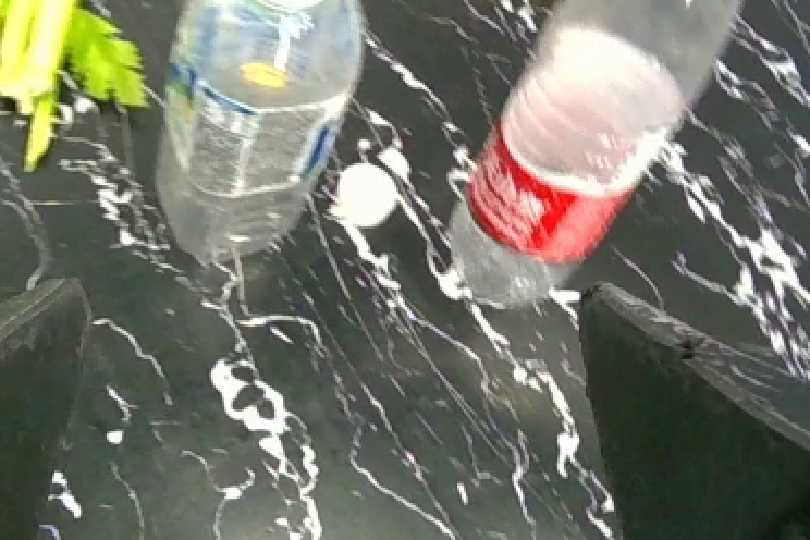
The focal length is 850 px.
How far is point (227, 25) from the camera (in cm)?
28.9
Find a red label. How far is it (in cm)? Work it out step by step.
Position in the image: (549, 223)
Endpoints: (474, 174), (601, 236)
Span in the image = √((601 - 474)² + (236 - 174)²) = 141 px
Actual span ≈ 6.2 cm
Distance from the camera = focal length × actual span / span in the image = 850 × 6.2 / 141 = 37.4 cm
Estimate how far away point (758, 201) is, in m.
0.54
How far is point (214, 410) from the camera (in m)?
0.39
